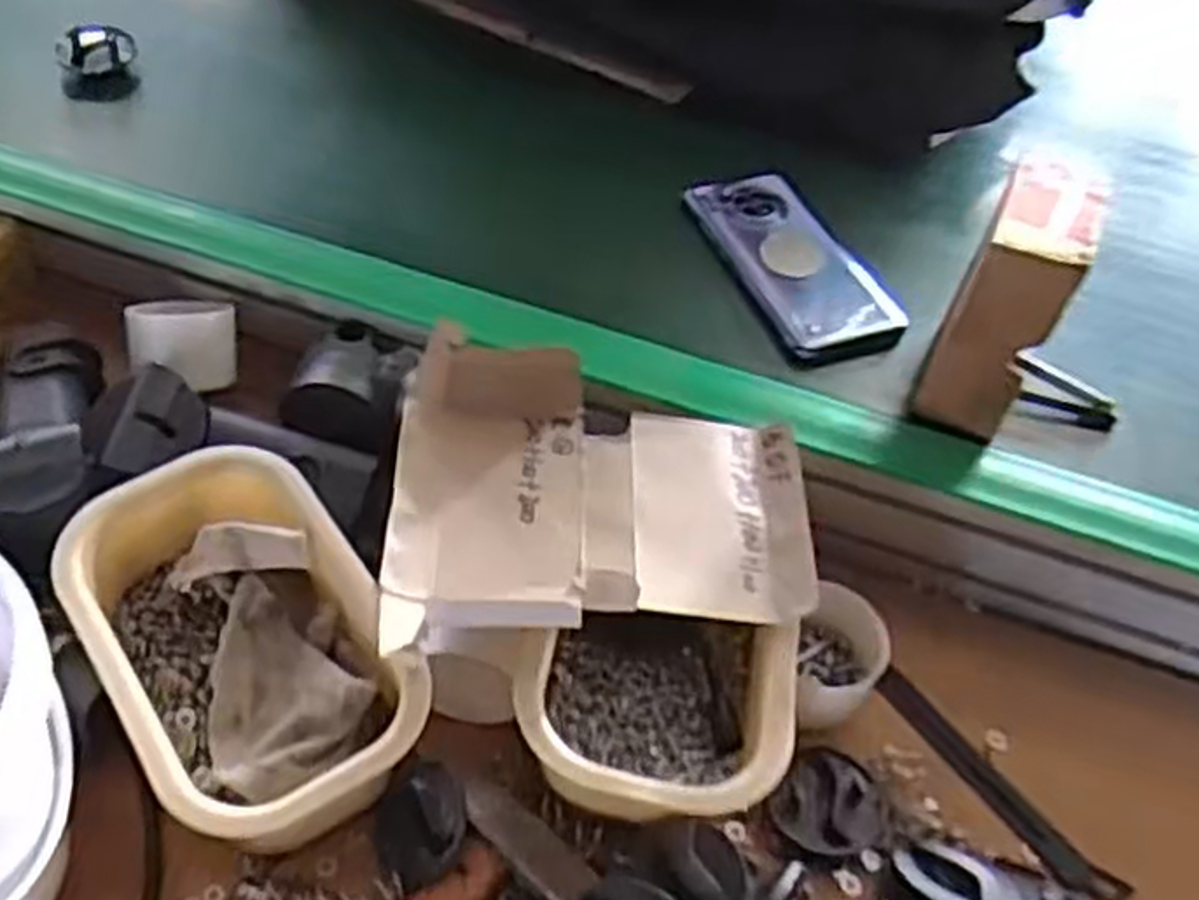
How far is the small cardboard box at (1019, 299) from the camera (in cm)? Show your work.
Opposite edges: (1074, 170), (952, 432)
Actual size ≈ 15.6 cm
Apparent size = √((1074 - 952)² + (432 - 170)²) = 289 px
Focal length ≈ 1210 px
Distance from the camera = focal length · actual size / apparent size = 1210 · 15.6 / 289 = 65.3 cm
